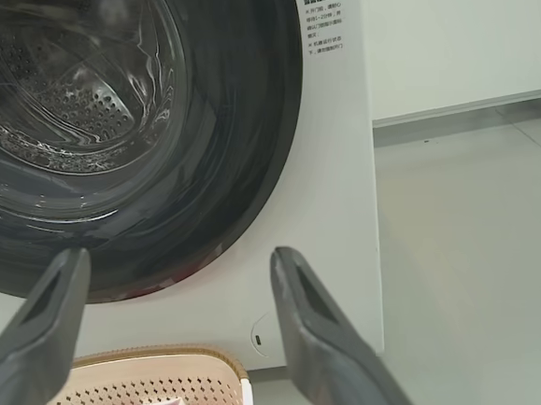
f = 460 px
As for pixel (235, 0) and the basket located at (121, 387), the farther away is the basket located at (121, 387).
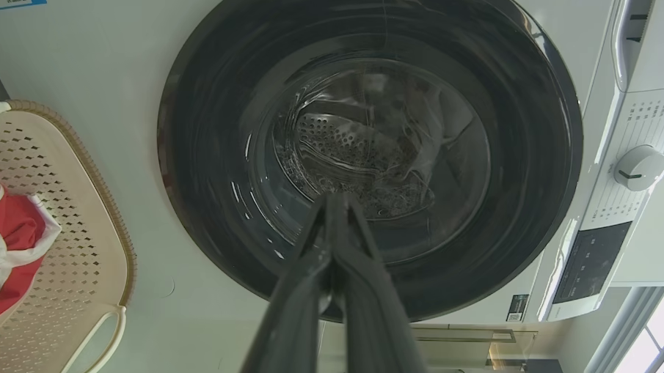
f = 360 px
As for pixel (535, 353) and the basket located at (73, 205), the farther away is pixel (535, 353).
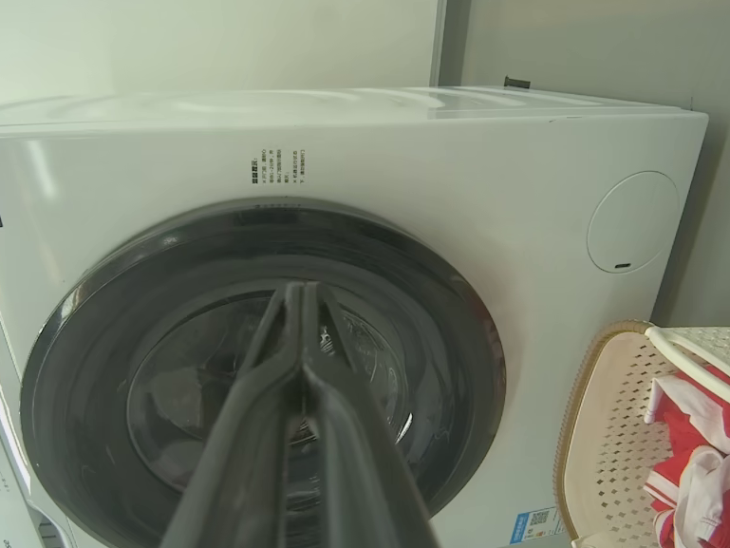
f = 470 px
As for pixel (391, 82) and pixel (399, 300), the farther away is pixel (391, 82).
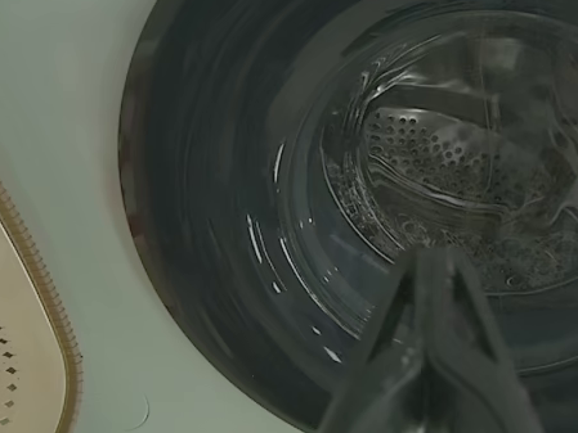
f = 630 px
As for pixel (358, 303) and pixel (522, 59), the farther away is pixel (358, 303).
